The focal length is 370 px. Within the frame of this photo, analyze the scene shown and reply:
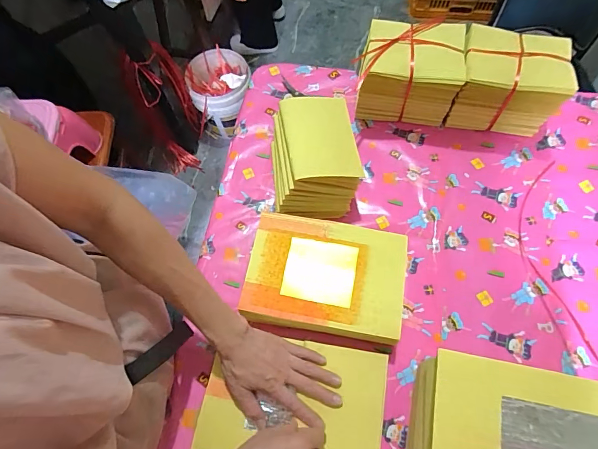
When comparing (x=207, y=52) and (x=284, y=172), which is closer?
(x=284, y=172)

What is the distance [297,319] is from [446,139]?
0.436m

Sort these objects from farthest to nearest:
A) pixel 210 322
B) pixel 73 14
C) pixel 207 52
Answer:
pixel 73 14 → pixel 207 52 → pixel 210 322

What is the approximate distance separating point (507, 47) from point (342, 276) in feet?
1.492

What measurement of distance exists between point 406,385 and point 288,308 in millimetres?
209

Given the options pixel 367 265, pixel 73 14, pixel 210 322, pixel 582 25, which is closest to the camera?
pixel 210 322

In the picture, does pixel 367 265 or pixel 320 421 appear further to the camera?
pixel 367 265

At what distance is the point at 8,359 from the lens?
0.679ft

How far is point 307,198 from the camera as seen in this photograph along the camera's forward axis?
58.6 centimetres

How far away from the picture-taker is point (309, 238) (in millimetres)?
568

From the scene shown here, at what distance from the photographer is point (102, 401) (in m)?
0.267

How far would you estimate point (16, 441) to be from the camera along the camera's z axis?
24.5cm

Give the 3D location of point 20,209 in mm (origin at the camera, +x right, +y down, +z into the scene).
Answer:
(-192, -11, 256)

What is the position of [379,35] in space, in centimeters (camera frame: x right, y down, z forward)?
(13.9, -32.6, 64.3)

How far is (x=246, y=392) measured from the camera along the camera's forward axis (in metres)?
0.479

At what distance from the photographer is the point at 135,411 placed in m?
0.401

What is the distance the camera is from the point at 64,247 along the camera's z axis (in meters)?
0.305

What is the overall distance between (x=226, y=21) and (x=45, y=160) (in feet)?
5.346

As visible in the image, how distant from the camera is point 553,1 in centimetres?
104.5

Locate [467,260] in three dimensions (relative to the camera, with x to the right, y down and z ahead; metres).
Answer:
(0.274, 0.059, 0.605)

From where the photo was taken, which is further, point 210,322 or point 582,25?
point 582,25

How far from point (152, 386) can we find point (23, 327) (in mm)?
244

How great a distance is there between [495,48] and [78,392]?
706 millimetres
